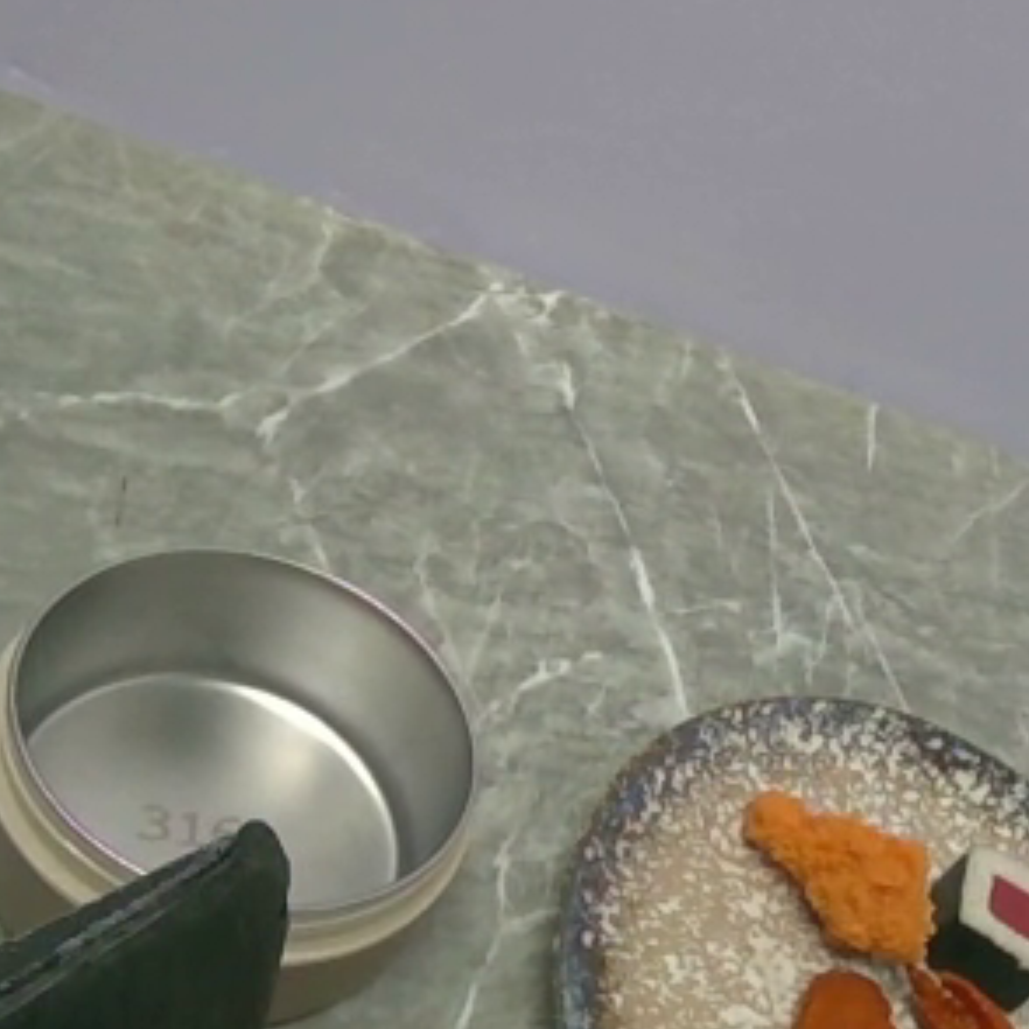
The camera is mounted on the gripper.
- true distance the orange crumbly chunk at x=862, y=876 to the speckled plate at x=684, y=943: 6.0 cm
